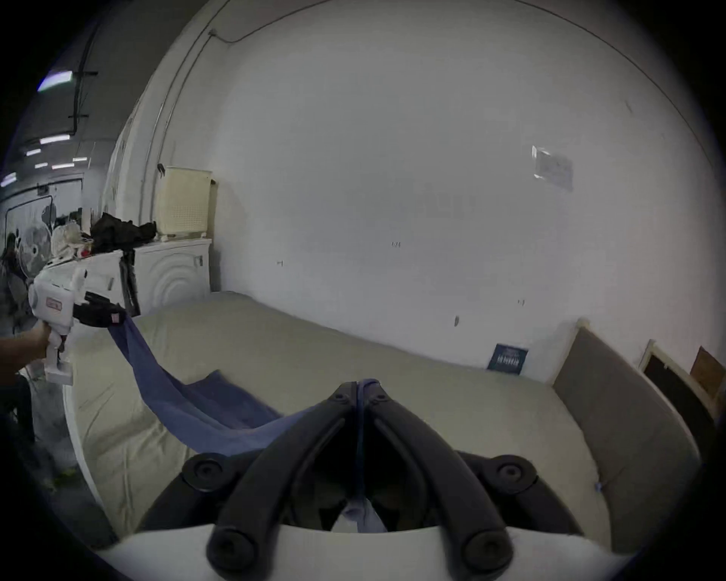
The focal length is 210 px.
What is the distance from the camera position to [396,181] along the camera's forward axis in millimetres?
860

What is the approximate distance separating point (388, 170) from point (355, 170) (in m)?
0.16

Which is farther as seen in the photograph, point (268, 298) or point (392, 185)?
point (268, 298)

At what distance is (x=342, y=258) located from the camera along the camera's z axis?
1.02 m

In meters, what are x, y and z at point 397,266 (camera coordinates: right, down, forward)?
(0.153, -0.110, 0.940)

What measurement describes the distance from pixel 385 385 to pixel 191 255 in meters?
1.37

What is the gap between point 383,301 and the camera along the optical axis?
1.00 meters

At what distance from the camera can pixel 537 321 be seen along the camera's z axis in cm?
76.4

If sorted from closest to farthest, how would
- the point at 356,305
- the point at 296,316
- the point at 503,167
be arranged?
the point at 503,167 < the point at 356,305 < the point at 296,316

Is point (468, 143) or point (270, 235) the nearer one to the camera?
point (468, 143)

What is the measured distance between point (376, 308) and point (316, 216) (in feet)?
1.78

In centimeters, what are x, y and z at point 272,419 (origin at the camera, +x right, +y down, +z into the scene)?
(-22.9, 32.4, 45.1)

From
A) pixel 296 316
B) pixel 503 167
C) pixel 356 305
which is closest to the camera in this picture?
pixel 503 167

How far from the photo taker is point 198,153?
1.27 meters

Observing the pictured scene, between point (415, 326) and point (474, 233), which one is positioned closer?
point (474, 233)

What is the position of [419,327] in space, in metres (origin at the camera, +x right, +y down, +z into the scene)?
(0.262, 0.168, 0.962)

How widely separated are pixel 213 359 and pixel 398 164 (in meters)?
1.08

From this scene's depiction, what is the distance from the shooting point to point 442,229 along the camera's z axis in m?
0.84

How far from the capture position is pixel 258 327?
0.95 meters

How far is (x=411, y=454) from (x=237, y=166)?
5.463 ft

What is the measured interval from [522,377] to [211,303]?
1719mm

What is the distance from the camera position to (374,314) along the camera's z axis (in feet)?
3.36

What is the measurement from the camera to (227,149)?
3.764 feet
